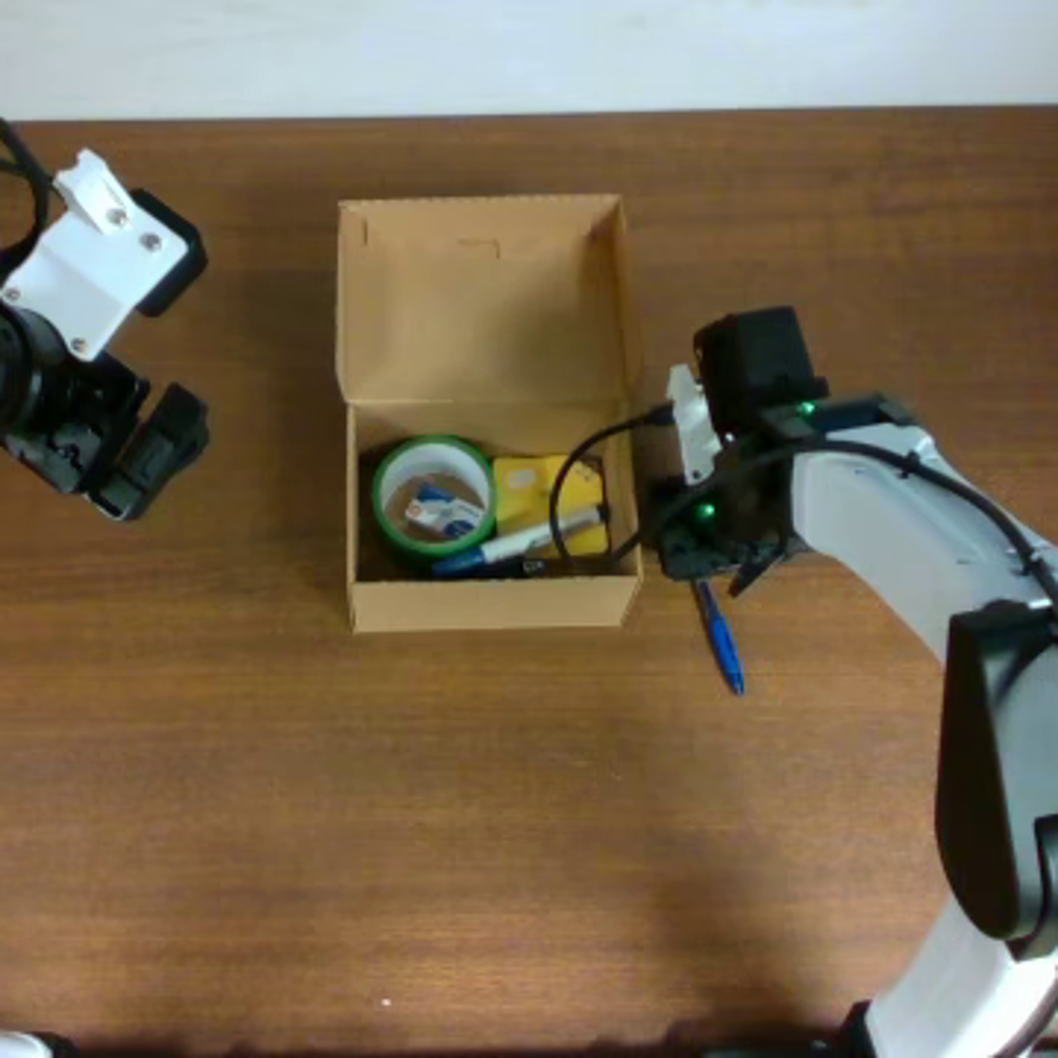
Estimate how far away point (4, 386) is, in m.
0.55
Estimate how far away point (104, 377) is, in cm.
59.1
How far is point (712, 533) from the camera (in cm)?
82.0
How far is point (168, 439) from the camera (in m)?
0.61
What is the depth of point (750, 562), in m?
0.85
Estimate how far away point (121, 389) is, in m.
0.59
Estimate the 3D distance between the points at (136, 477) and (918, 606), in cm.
34.8
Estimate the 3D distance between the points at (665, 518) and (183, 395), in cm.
36.3
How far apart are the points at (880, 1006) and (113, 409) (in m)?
0.48
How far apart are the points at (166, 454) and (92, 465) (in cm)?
3.3
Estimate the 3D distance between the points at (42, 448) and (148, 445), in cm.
4.7
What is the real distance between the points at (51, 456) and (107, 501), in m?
0.03
